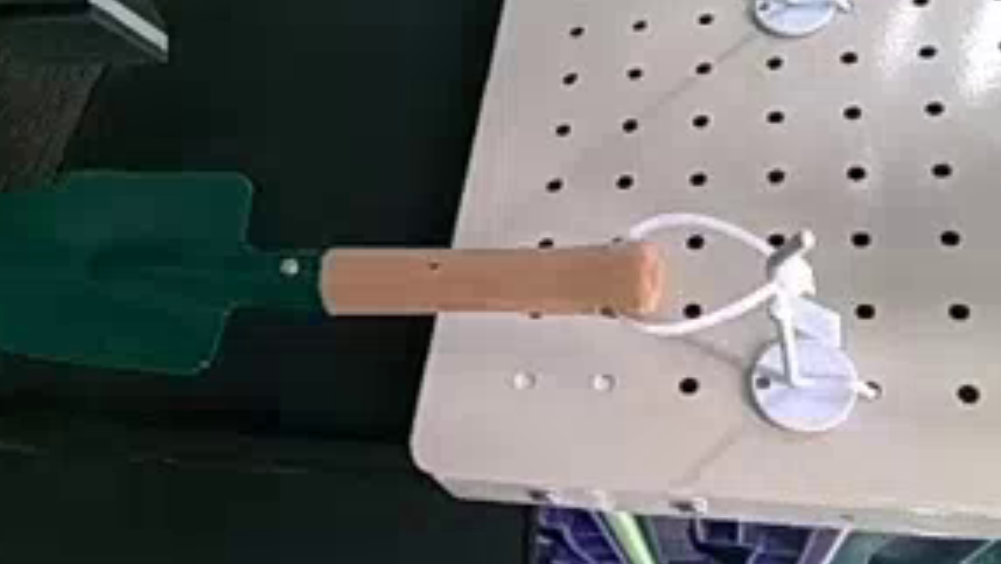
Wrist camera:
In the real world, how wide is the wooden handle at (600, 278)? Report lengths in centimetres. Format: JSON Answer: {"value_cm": 1.5}
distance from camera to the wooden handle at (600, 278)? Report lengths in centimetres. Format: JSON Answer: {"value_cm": 18.4}
